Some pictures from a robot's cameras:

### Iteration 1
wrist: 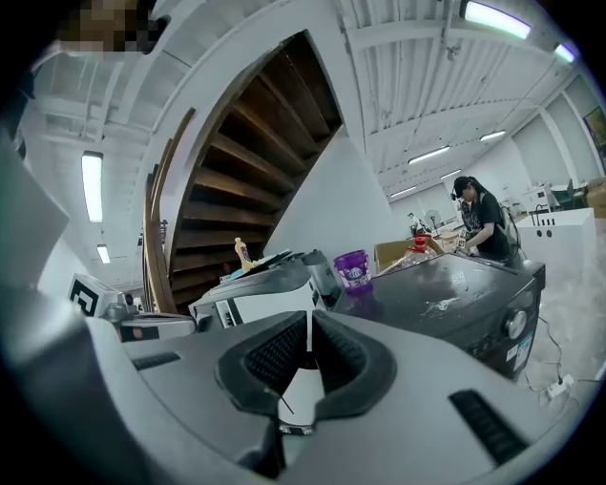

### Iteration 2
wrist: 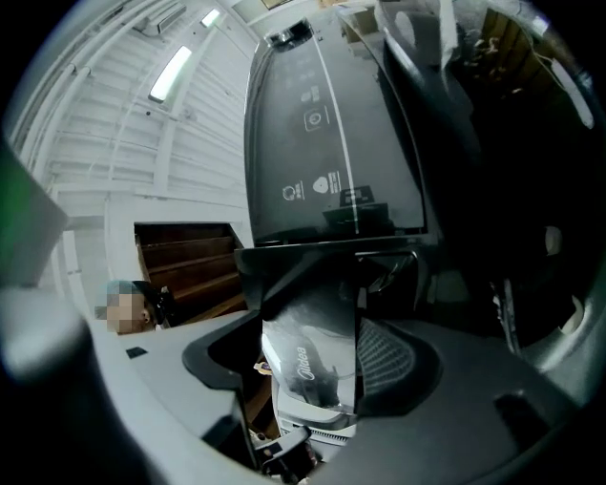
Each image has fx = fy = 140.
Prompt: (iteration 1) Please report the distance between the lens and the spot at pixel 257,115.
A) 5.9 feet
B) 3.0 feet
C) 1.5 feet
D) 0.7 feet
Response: B) 3.0 feet

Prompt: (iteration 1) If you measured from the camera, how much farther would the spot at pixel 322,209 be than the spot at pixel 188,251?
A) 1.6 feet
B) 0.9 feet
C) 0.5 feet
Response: A) 1.6 feet

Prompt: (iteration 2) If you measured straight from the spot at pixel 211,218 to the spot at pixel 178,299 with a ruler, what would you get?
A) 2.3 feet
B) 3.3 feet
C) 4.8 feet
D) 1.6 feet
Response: B) 3.3 feet

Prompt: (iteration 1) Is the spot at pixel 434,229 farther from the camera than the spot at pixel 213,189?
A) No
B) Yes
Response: B) Yes

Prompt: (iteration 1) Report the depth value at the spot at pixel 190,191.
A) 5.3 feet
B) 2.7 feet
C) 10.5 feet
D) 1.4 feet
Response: B) 2.7 feet

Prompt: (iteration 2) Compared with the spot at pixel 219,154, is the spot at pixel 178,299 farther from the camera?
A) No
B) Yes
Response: A) No

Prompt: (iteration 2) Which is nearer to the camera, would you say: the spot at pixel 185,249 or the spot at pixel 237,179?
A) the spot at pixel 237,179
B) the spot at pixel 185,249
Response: B) the spot at pixel 185,249

